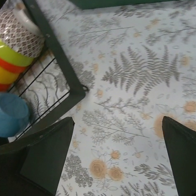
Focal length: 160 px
Input: How far do I need to slide sideways to line up with the blue bowl near (6,114)? (Unit: inches) Roughly is fine. Just the number. Count right as positive.
Output: -9
Input: Quick check: fingertips to the blue bowl near (6,114), along the approach axis, how far? (Unit: inches) Roughly is fine. Just the number.
Output: 4
